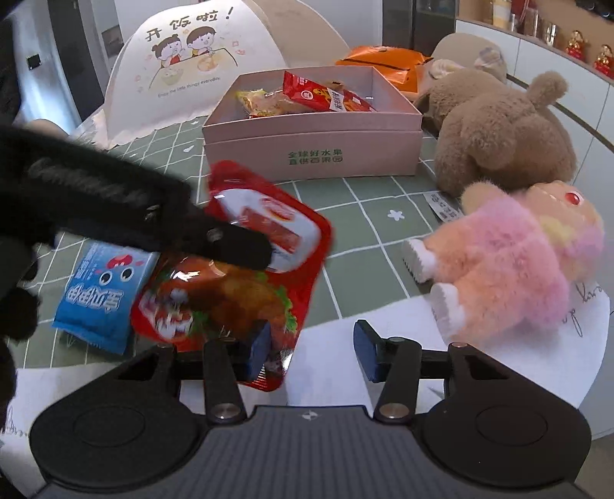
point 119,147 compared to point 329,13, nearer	Point 119,147.
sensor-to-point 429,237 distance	0.18m.
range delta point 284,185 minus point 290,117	0.04m.
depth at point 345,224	0.22m.
